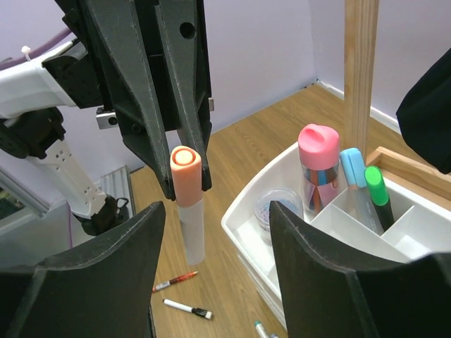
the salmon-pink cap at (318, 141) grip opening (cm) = 4.1
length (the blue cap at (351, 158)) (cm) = 4.5
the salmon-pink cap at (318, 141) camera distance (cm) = 28.2
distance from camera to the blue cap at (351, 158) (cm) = 30.6
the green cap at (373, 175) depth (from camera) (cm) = 26.3
